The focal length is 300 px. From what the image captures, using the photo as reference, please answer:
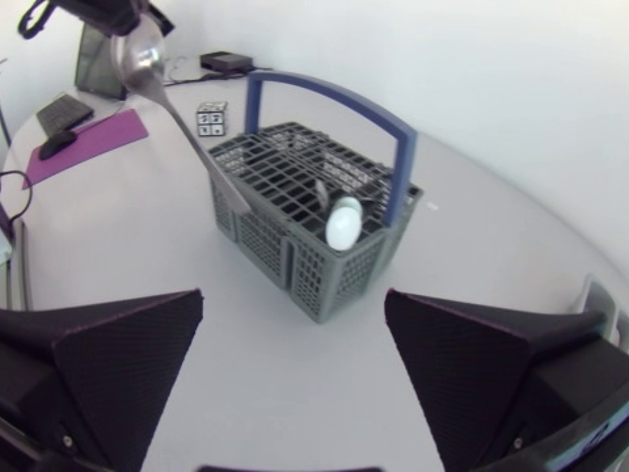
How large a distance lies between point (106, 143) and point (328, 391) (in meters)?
0.69

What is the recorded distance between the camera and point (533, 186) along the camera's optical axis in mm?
560

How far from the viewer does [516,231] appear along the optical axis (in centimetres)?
47.1

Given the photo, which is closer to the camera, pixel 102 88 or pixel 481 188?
pixel 481 188

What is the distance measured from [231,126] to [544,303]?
2.372ft

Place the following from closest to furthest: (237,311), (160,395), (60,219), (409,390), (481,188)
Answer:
1. (160,395)
2. (409,390)
3. (237,311)
4. (60,219)
5. (481,188)

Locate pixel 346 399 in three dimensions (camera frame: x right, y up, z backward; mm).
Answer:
(33, -161, -262)

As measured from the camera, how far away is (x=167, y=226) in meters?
0.40

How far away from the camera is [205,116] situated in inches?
22.28

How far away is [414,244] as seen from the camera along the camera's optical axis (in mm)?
423

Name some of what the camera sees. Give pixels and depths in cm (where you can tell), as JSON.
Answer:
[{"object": "metal spoon", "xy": [140, 60]}, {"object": "basket", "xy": [316, 197], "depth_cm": 28.3}]

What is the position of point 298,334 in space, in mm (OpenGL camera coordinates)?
(-17, -107, -309)

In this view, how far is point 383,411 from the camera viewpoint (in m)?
0.25

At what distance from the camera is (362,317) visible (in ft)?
1.09

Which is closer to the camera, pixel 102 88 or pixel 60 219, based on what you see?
pixel 60 219

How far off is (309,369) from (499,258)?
34.6 cm

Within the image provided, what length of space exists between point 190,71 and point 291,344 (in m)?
1.17

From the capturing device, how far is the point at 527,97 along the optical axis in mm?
477
